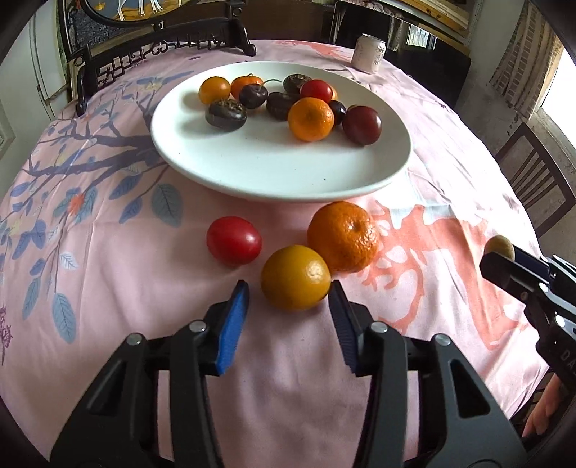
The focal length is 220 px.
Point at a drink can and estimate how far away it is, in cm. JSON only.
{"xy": [369, 52], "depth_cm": 33.2}
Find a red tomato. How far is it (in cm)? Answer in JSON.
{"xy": [315, 88], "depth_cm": 18.2}
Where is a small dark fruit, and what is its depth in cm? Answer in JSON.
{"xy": [226, 114], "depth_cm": 17.4}
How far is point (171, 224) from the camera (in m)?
0.143
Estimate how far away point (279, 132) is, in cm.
19.7
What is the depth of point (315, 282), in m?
0.106
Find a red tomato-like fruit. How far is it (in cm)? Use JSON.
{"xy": [234, 242], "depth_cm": 11.9}
